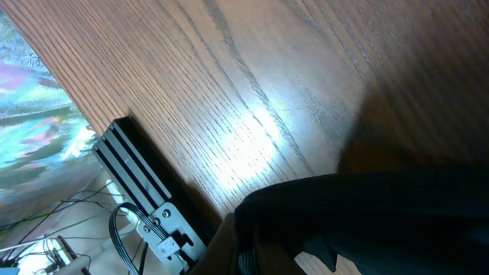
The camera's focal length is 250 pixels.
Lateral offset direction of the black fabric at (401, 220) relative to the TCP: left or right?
right
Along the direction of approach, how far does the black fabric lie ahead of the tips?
0.068 m
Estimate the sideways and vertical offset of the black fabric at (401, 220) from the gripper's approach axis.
right: 0.117 m; down: 0.065 m
